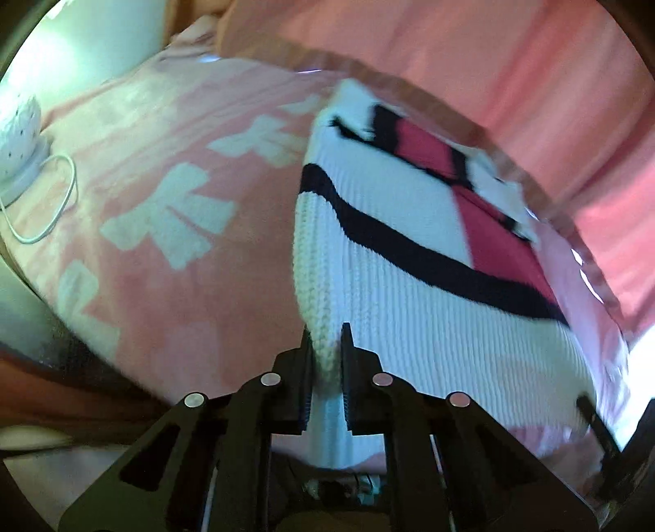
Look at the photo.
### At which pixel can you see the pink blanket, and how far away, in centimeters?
x=172, y=254, 16.8 centimeters

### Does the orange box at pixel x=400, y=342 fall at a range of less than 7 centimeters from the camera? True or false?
No orange box in view, so I can't say.

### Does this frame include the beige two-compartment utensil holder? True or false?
False

